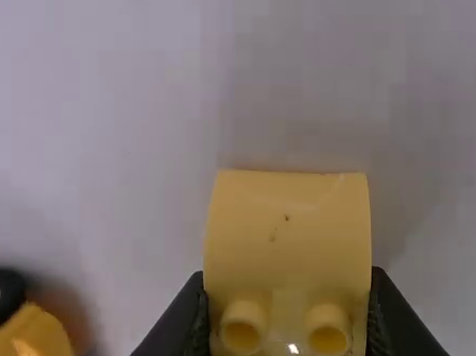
Q: Gripper vs the yellow block located at (286, 225) in the camera picture: move up or move down to point straight at it?
A: up
